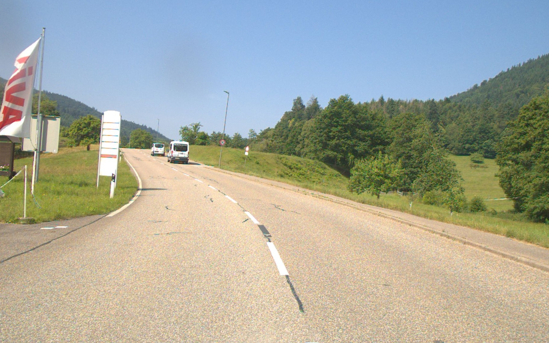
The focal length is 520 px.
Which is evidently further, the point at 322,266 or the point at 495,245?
the point at 495,245

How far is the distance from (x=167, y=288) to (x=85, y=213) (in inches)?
354

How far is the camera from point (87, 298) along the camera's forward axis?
594cm

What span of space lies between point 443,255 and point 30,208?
10793mm

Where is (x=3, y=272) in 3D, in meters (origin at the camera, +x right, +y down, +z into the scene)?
(-3.74, 1.33, 7.16)

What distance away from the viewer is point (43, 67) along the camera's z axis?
17864mm

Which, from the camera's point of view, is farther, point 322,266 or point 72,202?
point 72,202

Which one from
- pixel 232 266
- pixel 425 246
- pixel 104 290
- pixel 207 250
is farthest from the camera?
pixel 425 246

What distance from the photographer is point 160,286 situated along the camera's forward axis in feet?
21.6

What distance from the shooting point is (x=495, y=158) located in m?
67.2

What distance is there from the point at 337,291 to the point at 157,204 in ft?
41.4

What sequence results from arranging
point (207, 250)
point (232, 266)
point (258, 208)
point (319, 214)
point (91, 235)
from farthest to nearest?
1. point (258, 208)
2. point (319, 214)
3. point (91, 235)
4. point (207, 250)
5. point (232, 266)

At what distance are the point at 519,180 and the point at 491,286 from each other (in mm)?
59972

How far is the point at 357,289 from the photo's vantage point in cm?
668

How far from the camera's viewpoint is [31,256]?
847 cm

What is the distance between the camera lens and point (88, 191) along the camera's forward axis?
21204 millimetres

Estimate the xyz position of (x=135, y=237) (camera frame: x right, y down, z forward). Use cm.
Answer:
(-292, 131, 1090)

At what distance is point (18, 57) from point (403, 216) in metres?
13.4

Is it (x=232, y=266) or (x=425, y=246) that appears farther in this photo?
(x=425, y=246)

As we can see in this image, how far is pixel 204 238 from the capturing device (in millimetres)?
10743

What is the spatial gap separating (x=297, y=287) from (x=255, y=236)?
451 cm

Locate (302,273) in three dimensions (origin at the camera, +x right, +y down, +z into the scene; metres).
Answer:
(0.41, 1.42, 7.57)

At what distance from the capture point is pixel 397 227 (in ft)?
42.6
